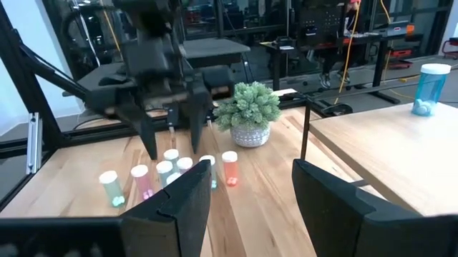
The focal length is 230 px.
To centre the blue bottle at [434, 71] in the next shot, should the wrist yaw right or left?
right

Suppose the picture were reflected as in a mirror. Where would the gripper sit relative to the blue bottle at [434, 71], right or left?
right

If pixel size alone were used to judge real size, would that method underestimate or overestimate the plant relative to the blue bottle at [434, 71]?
underestimate

